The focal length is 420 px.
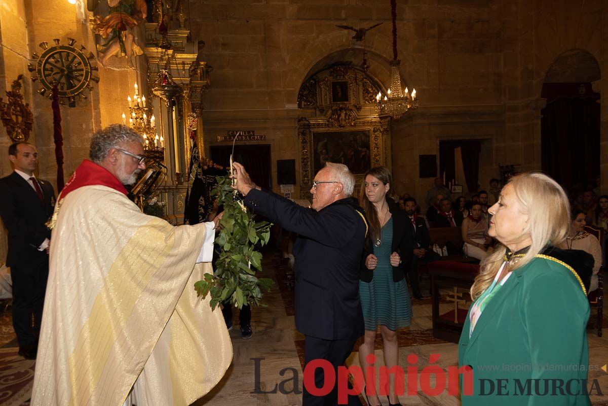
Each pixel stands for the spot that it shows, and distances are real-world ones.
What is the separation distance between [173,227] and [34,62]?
5.31 meters

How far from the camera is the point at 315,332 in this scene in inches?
94.7

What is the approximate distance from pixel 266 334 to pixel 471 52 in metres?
12.9

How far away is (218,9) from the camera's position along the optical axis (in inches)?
514

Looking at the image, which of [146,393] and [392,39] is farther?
[392,39]

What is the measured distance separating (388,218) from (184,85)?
21.5 feet

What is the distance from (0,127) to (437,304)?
5.89 m

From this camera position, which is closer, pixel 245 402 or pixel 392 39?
pixel 245 402

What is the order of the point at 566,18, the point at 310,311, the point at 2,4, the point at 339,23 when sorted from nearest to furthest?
the point at 310,311 → the point at 2,4 → the point at 566,18 → the point at 339,23

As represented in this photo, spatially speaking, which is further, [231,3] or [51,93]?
[231,3]

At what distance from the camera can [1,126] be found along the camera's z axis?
5469 millimetres

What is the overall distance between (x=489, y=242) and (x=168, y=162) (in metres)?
5.81

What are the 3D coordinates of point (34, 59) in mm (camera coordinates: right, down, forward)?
(-3940, -2094, 6168)

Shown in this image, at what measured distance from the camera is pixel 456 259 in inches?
273

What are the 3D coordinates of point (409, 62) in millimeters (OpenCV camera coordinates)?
(3456, -4622, 13859)

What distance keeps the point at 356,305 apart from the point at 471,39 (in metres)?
14.3

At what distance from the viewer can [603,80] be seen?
10000mm

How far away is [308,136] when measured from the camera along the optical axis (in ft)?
51.0

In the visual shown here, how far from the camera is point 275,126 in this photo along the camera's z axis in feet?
44.1

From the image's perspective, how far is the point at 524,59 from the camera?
1352 cm

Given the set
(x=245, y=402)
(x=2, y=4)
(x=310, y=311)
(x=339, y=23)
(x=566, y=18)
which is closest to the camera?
(x=310, y=311)

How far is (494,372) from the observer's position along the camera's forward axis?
5.09ft

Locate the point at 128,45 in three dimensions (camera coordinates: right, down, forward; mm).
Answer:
(-2634, -2352, 6324)
